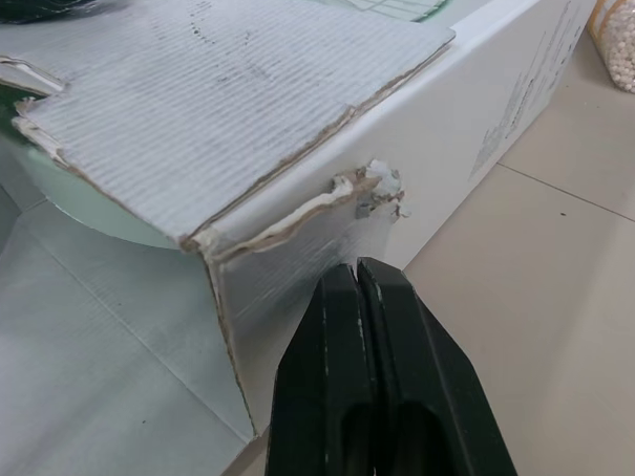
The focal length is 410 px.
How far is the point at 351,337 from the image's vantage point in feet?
0.23

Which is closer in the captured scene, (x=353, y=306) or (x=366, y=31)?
(x=353, y=306)

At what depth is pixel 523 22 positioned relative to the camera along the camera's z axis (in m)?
0.13

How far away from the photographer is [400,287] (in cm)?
8.0

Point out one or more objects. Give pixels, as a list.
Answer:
- pale green fan (84,198)

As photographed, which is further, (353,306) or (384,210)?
(384,210)

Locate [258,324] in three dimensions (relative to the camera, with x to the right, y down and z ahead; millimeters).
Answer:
(-12, 17, 81)

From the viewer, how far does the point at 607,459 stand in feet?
0.38

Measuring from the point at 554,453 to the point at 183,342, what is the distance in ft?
0.39

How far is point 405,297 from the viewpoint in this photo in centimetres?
7.7

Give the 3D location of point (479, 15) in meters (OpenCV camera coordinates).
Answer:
(0.047, -0.065, 0.118)

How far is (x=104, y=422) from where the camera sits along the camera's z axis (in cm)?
12.2

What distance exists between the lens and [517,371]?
0.13 meters

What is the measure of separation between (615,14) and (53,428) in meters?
0.35

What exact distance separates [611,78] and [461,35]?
225mm

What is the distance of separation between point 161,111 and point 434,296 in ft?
0.36

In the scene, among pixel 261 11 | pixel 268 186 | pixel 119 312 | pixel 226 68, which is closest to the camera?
pixel 268 186

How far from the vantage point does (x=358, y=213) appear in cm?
9.1
